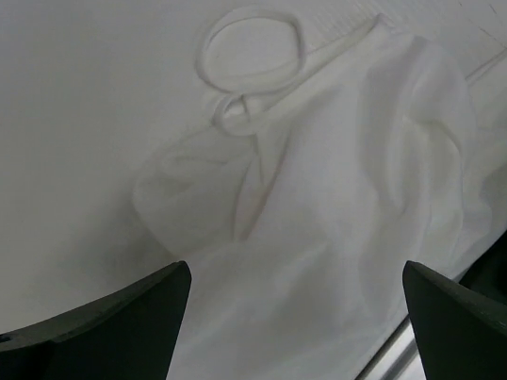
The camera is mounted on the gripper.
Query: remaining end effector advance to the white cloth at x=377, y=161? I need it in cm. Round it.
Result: around 8 centimetres
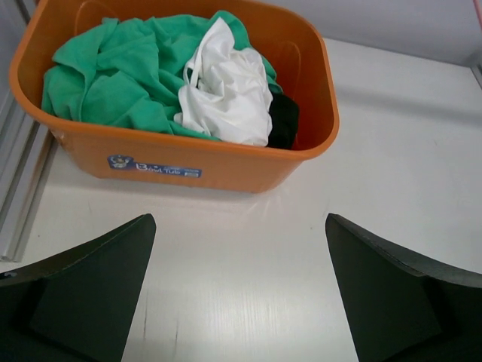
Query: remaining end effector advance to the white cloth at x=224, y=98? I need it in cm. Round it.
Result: around 22 centimetres
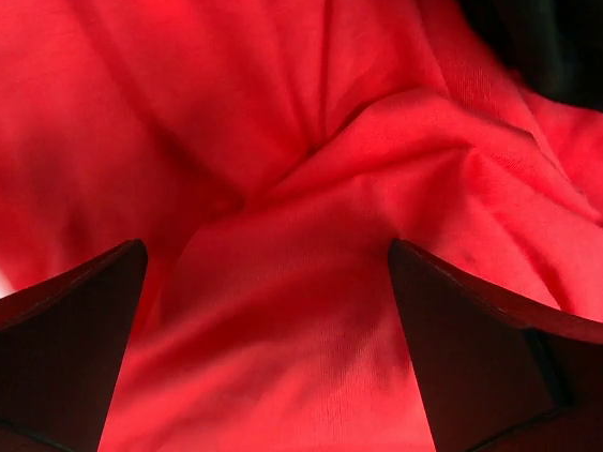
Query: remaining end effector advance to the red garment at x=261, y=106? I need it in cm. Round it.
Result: around 3 centimetres
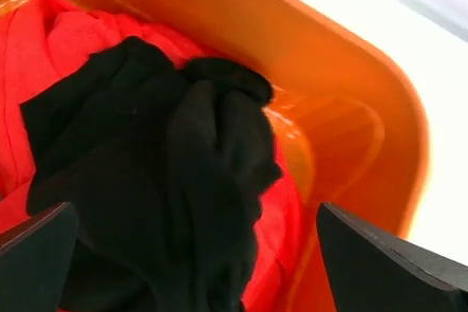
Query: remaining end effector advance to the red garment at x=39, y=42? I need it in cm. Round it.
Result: around 19 centimetres
